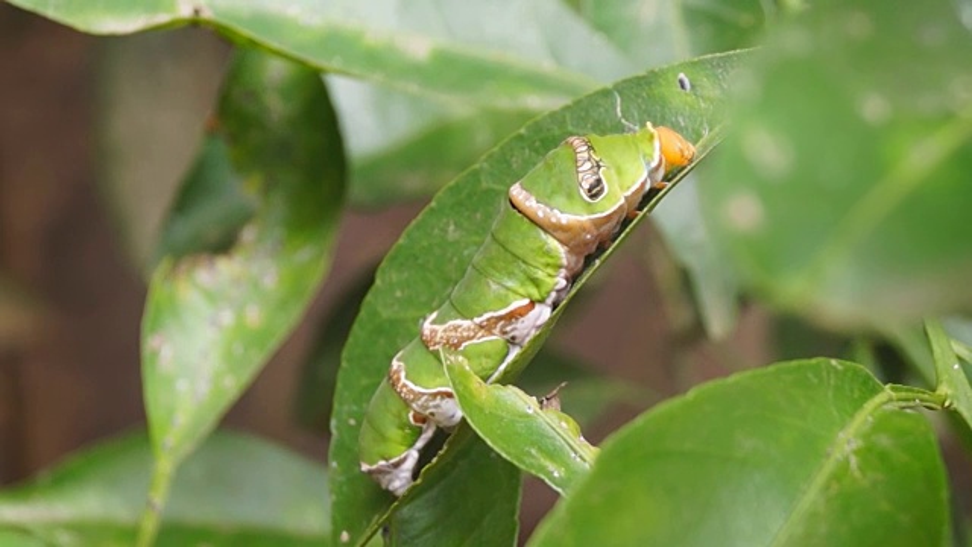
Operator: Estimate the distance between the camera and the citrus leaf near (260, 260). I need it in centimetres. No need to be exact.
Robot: 19 centimeters.
